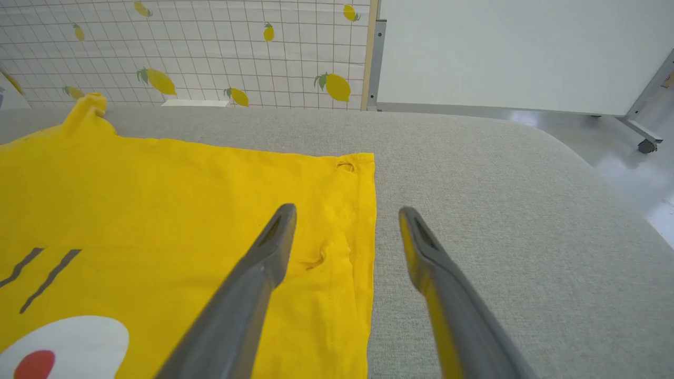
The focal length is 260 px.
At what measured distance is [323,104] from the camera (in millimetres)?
889

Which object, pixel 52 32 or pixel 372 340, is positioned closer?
pixel 372 340

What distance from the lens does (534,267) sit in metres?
0.21

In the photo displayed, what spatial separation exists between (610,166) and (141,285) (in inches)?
52.09

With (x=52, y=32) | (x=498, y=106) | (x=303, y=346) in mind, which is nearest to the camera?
(x=303, y=346)

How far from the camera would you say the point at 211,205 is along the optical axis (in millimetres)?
231

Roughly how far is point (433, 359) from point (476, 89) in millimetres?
1109

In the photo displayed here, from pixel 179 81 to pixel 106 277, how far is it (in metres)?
0.86

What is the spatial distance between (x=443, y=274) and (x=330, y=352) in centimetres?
11.0

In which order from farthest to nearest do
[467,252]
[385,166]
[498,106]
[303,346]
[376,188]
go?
[498,106]
[385,166]
[376,188]
[467,252]
[303,346]

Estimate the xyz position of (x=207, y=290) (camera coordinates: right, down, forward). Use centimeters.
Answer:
(-8.8, 6.9, 17.6)

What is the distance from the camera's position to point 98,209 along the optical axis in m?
0.22

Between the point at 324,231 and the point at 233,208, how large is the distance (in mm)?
84

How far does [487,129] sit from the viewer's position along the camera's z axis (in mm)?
376

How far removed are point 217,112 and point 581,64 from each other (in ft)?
4.17

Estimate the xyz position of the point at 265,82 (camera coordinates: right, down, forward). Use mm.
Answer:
(-231, -348, 843)

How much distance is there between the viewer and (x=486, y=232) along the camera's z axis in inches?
9.06

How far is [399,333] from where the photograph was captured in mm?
167

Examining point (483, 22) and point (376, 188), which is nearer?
point (376, 188)

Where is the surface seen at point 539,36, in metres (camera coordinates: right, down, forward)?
(0.705, -0.535, 0.877)

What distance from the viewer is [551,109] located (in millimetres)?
1062

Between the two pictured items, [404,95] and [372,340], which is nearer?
[372,340]

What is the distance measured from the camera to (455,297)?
6.7cm
